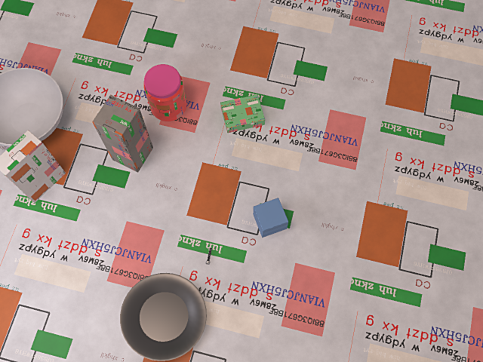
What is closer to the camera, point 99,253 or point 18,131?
point 99,253

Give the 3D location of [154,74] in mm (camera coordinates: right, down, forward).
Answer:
(-189, -232, 1293)

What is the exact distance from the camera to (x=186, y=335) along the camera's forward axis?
1210 mm

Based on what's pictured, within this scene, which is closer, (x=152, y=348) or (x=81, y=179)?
(x=152, y=348)

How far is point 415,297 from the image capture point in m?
1.245

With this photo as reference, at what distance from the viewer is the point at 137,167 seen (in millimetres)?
1327

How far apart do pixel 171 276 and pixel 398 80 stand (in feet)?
2.324

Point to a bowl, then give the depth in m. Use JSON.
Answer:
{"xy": [28, 105], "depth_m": 1.401}

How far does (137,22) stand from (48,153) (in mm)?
447

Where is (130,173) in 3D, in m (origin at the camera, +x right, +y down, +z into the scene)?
(-0.251, -0.016, 1.344)

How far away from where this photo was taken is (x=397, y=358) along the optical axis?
3.943ft

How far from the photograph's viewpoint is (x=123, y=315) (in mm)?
1219

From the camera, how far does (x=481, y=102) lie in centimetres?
140.5

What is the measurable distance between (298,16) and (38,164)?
0.727 m

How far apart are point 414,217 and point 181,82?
591mm

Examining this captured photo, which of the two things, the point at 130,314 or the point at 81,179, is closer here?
the point at 130,314

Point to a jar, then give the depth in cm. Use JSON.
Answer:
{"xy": [165, 92], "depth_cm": 127.7}

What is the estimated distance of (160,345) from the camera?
1204 mm

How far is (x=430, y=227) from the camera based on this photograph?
1.298m
